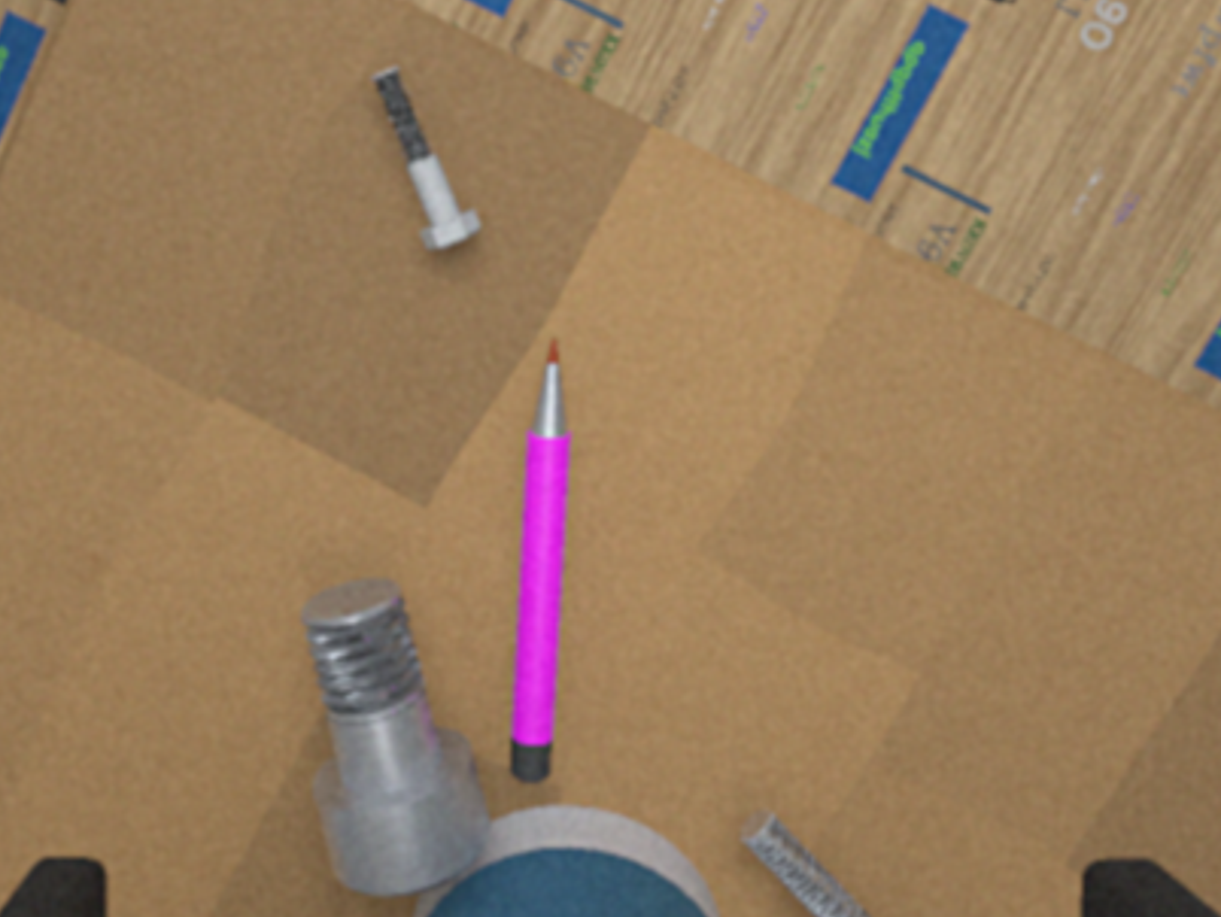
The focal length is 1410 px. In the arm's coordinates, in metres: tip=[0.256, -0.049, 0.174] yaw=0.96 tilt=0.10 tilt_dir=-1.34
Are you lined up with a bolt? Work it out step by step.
Bolt: at (390, 751)
Going straight down, the gripper lands at: (560, 476)
Offset right in the image ≈ -0.031 m
Offset up in the image ≈ -0.047 m
Image right, in the arm's axes = (cos(yaw), sin(yaw)) = (cos(0.96), sin(0.96)) = (0.574, 0.819)
Image up, in the arm's axes = (-sin(yaw), cos(yaw)) = (-0.819, 0.574)
Move = offset right · image right + offset up · image up = -0.031 · (0.574, 0.819) + (-0.047) · (-0.819, 0.574) = (0.021, -0.052) m
Target = tip + move = (0.256, -0.049) + (0.021, -0.052) = (0.277, -0.101) m
Length of the move = √(0.021² + (-0.052)²) = 0.056 m
Lined up (within 0.02 m)? 0.056 ≥ 0.02, so no
